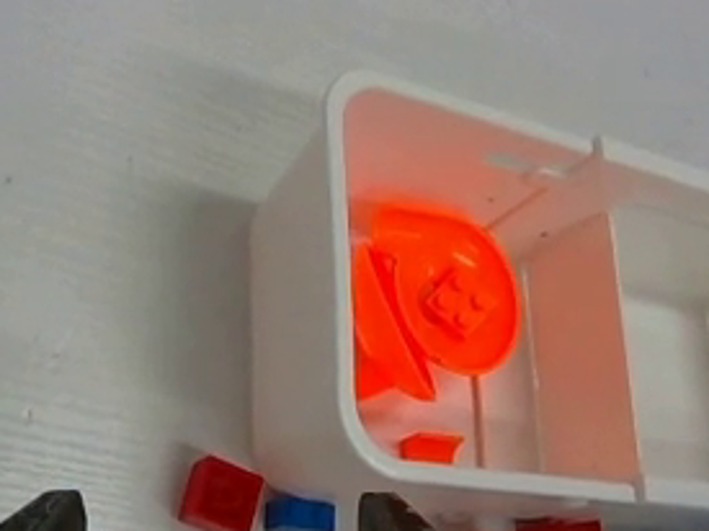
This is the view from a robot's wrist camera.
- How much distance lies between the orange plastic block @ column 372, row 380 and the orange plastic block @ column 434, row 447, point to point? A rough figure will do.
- 3 cm
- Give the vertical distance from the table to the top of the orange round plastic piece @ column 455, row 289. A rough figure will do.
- 2 cm
